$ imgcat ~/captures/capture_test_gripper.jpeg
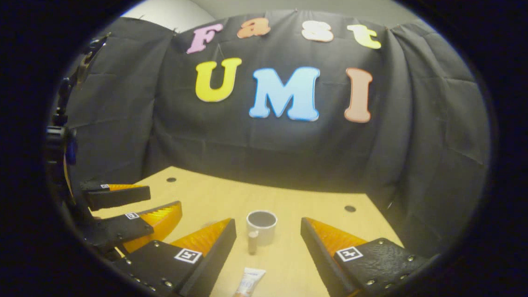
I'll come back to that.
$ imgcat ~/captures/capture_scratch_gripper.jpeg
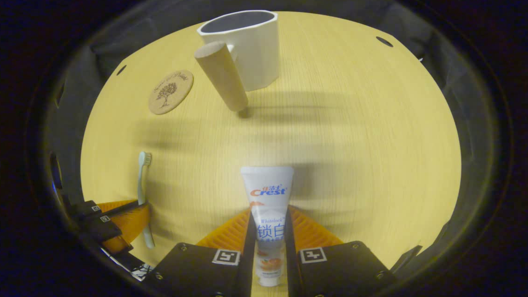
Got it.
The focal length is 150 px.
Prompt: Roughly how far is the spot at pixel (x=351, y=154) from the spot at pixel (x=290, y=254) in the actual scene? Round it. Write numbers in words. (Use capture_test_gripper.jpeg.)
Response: Fifty-eight centimetres

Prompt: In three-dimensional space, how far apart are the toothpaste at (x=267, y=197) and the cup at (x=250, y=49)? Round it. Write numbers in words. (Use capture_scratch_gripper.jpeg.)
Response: Fifteen centimetres

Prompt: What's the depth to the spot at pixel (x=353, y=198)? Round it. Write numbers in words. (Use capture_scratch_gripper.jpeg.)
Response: Thirteen centimetres

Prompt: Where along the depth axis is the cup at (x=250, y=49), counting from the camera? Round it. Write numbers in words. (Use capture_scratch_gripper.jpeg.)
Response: Ten centimetres

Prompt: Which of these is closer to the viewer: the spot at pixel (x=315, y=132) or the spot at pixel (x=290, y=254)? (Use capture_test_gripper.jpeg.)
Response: The spot at pixel (x=290, y=254)

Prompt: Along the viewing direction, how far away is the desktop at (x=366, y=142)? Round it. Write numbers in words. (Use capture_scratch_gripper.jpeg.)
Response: Fourteen centimetres

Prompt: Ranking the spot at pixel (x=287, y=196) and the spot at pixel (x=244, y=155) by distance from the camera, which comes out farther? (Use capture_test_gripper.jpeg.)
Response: The spot at pixel (x=244, y=155)

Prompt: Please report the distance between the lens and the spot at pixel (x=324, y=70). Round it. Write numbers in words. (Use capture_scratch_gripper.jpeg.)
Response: Seventeen centimetres

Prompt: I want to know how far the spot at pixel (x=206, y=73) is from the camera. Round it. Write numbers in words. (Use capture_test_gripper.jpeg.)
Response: Seventy-three centimetres

